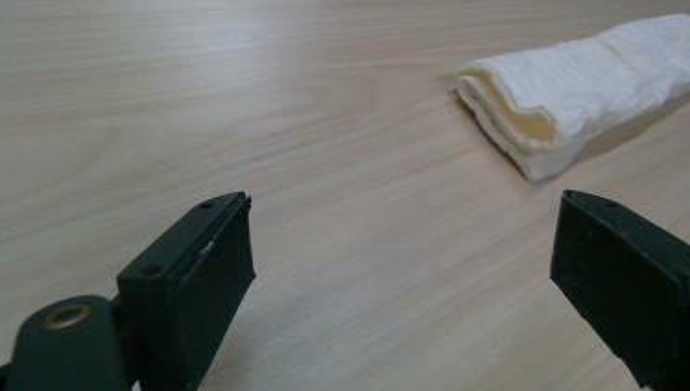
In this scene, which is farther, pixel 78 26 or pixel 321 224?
pixel 78 26

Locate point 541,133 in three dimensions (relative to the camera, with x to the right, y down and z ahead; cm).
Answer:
(9.7, -3.0, 19.2)

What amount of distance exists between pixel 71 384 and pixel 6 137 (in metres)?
0.14

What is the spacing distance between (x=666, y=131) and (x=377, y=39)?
210 mm

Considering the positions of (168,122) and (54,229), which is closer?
(54,229)

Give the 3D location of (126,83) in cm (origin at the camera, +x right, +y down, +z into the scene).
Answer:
(-9.5, -4.9, 17.7)

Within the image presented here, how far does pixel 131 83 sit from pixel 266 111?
5.8 centimetres

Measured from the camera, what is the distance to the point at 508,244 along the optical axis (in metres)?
0.17

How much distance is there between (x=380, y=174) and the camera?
180 millimetres

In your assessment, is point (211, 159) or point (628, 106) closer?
point (211, 159)

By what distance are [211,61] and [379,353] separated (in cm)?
15.5

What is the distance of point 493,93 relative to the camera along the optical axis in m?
0.21

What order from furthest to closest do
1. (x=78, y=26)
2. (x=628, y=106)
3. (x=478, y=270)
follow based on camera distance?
(x=628, y=106) > (x=78, y=26) > (x=478, y=270)

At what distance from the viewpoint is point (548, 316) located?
15.6 cm

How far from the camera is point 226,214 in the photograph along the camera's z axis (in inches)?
3.46

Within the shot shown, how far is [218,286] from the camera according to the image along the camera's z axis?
81 millimetres

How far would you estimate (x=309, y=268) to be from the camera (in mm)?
145

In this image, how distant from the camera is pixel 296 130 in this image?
0.18 m

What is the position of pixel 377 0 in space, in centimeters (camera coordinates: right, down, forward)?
(2.3, -13.6, 27.6)

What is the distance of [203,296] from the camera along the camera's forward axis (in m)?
0.07

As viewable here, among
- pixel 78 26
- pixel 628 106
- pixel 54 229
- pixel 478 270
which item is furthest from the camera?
pixel 628 106

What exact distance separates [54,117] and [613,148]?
287mm

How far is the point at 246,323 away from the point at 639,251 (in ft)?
0.35
